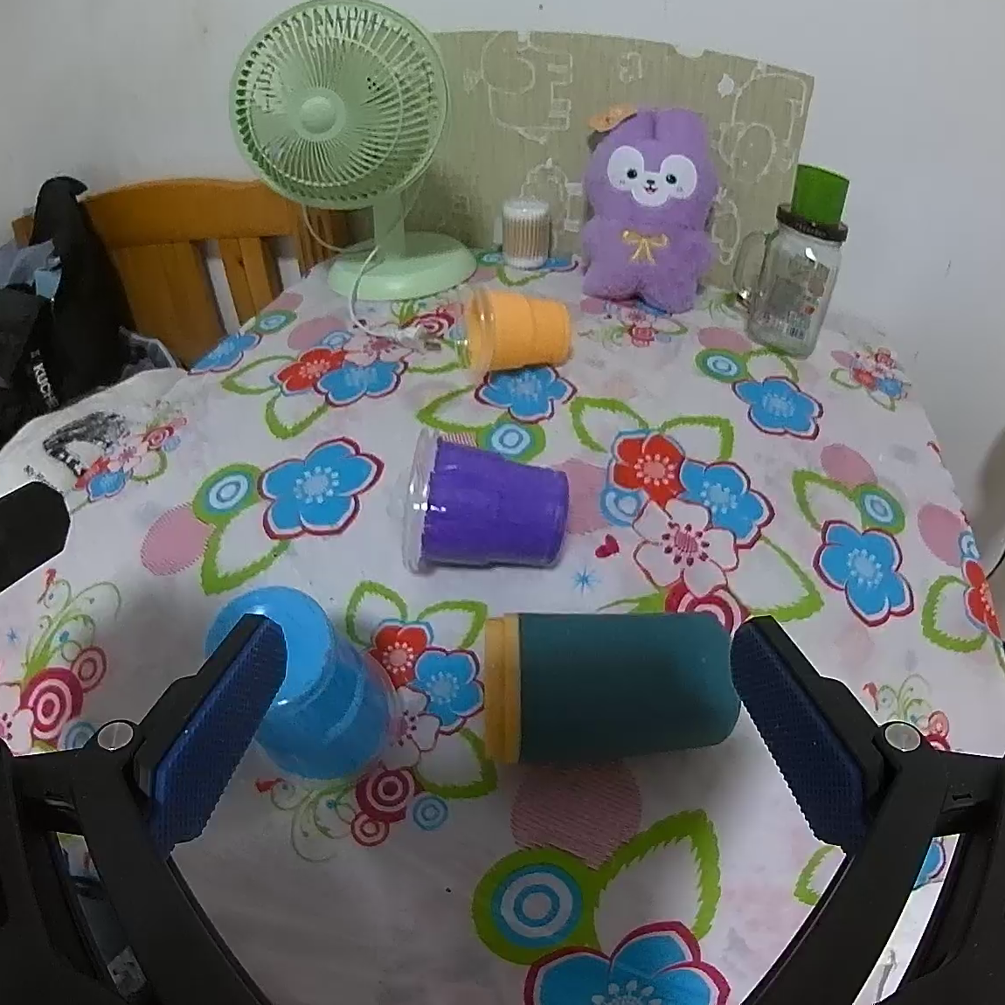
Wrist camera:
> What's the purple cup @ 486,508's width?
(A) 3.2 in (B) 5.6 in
(A)
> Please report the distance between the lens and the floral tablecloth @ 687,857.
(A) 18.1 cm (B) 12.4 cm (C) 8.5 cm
(A)
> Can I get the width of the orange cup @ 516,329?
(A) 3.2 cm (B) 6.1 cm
(B)
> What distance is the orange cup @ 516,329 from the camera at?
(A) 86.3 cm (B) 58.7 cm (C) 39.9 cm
(C)
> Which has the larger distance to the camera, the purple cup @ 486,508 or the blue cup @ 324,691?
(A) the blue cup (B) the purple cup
(B)
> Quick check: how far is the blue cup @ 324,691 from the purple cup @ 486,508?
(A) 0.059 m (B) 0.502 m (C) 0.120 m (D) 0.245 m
(C)
